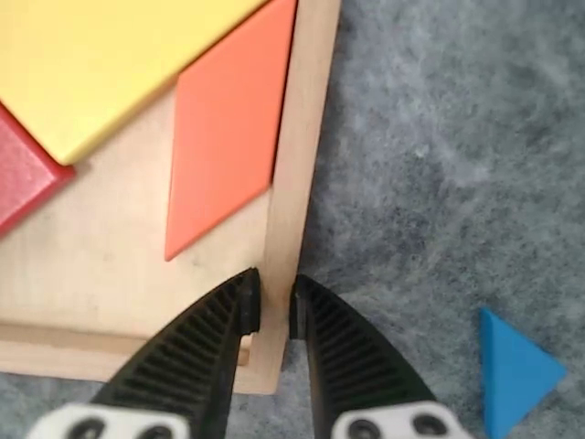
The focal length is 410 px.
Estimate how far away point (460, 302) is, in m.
0.130
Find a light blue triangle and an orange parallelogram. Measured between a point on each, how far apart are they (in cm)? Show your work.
Light blue triangle: pixel (513, 370), depth: about 13.1 cm
Orange parallelogram: pixel (229, 137), depth: about 10.5 cm
Difference in the image plane: about 10.9 cm
Depth difference = 13.1 - 10.5 = 2.6 cm
Distance = sqrt(difference in the image plane^2 + depth difference^2) = sqrt(10.9^2 + 2.6^2) = 11.2 cm
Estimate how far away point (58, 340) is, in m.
0.119
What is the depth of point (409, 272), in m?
0.126
